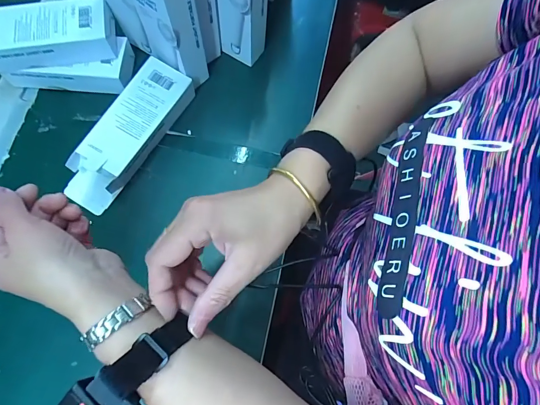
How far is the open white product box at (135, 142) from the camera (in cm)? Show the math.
Opposite edges: (177, 71), (73, 202)
Actual span ≈ 21.8 cm
Apparent span = √((177 - 73)² + (202 - 71)²) = 167 px
Focal length ≈ 340 px
Distance = focal length · actual span / apparent span = 340 · 21.8 / 167 = 44.4 cm
